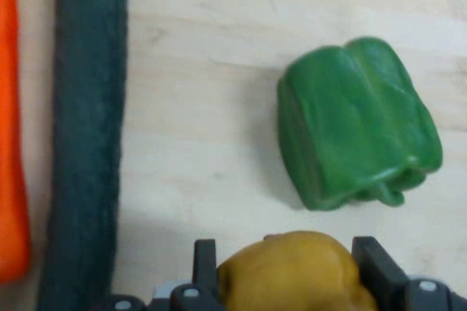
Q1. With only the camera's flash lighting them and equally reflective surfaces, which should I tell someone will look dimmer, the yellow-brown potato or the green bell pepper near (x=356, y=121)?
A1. The green bell pepper.

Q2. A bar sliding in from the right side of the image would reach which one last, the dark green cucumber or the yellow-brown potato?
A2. The dark green cucumber.

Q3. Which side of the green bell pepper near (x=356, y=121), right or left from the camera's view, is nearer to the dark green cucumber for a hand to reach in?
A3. Left.

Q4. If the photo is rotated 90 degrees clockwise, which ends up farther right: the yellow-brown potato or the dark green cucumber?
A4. The dark green cucumber.

